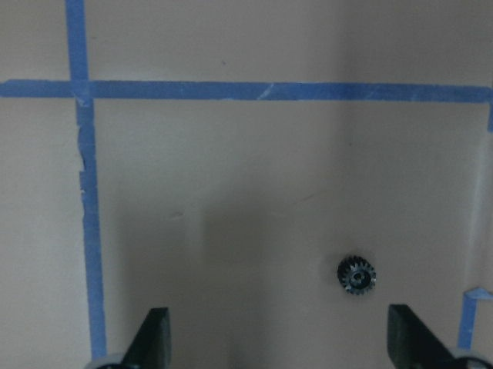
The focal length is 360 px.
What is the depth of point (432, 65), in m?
0.206
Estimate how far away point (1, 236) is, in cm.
21.3
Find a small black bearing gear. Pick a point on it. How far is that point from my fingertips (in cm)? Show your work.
Where the fingertips would meet: pixel (276, 313), depth ~ 16.0 cm
Small black bearing gear: pixel (357, 274), depth ~ 22.2 cm
Ahead = object depth - fingertip depth = 22.2 - 16.0 = 6.2 cm
Right of the fingertips ~ 5.5 cm
Down from the fingertips ~ -0.2 cm
Total distance = sqrt(ahead**2 + right**2 + down**2) = sqrt(6.2**2 + 5.5**2 + (-0.2)**2) = 8.3 cm
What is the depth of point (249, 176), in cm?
21.3
